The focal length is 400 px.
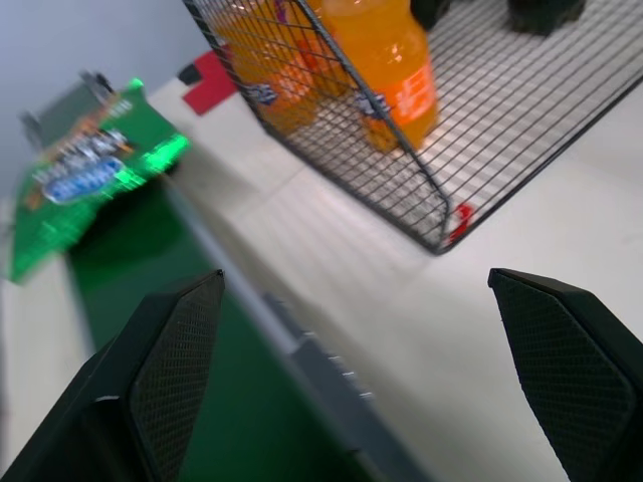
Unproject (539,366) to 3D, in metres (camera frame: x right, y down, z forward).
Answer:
(0.046, 0.025, 0.082)

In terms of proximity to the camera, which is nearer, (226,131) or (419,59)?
(419,59)

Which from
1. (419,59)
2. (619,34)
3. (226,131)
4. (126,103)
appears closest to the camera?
(419,59)

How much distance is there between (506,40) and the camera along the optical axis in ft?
1.115

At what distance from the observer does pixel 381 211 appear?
0.284 metres

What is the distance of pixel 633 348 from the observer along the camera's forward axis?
0.205 feet

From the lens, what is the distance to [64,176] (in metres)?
0.292

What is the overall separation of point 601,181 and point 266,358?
21.8cm

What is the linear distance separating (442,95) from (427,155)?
6.8 centimetres

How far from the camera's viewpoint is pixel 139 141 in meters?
0.294

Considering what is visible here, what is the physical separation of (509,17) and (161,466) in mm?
397

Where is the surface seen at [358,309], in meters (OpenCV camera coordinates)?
(0.023, 0.040, 0.247)

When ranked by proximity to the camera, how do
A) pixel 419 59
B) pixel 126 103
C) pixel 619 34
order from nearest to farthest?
pixel 419 59
pixel 619 34
pixel 126 103

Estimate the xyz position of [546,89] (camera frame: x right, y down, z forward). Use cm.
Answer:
(16.7, -11.7, 29.0)

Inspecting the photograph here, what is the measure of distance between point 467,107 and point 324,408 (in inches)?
10.42

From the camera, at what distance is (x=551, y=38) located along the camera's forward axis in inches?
12.58

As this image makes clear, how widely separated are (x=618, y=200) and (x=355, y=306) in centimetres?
16.3

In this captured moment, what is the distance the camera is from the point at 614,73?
27.3cm

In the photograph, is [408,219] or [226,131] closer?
[408,219]

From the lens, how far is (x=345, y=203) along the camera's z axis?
0.304m

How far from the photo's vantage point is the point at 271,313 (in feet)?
0.600

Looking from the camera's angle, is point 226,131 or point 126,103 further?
point 226,131
